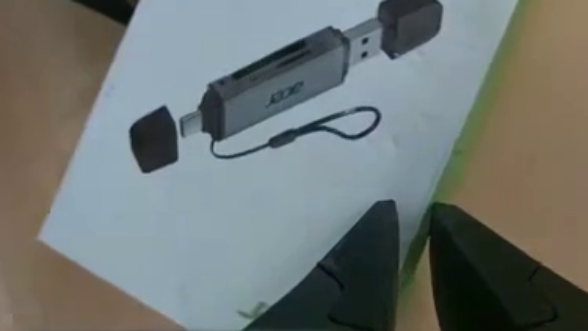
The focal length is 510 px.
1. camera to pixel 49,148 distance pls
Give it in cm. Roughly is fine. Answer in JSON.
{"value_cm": 16}
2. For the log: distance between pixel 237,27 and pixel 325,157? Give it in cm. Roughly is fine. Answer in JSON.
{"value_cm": 4}
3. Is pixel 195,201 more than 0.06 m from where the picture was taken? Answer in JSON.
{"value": true}
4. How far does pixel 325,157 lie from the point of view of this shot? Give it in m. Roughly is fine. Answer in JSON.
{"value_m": 0.11}
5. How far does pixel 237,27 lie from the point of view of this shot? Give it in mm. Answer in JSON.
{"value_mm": 121}
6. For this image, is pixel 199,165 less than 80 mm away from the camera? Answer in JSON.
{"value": false}
